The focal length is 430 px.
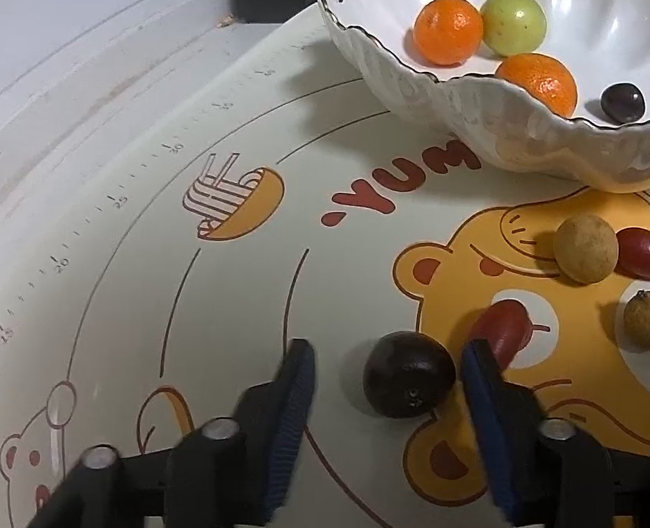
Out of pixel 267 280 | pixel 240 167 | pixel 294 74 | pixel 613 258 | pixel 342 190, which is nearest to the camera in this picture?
pixel 613 258

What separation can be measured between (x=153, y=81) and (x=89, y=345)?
25.1 cm

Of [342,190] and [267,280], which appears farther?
[342,190]

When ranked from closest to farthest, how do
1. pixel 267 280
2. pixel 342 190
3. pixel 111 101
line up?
pixel 267 280 < pixel 342 190 < pixel 111 101

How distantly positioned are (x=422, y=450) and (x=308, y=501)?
0.128 feet

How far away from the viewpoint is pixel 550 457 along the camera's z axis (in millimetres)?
66

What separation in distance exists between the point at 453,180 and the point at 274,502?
0.550ft

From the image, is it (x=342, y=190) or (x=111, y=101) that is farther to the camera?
(x=111, y=101)

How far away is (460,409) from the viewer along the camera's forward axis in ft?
0.42

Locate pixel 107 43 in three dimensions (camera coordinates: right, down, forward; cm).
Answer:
(-19.5, -18.3, 29.6)

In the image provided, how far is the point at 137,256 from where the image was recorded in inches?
7.55

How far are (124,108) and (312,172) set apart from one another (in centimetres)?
19.6

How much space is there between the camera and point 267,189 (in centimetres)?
20.7

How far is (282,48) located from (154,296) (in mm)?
244

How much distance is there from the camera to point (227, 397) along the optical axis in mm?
143

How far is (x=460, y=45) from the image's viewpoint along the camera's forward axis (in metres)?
0.23

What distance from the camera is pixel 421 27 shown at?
234 millimetres

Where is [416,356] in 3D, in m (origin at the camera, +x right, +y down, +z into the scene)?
(0.026, 0.027, 0.119)

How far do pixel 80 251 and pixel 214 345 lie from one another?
4.18 inches

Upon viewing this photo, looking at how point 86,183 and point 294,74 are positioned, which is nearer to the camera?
point 86,183

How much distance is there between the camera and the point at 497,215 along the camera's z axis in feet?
0.58

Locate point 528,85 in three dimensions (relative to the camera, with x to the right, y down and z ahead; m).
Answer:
(0.096, -0.086, 0.174)

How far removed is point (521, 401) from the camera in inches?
3.38
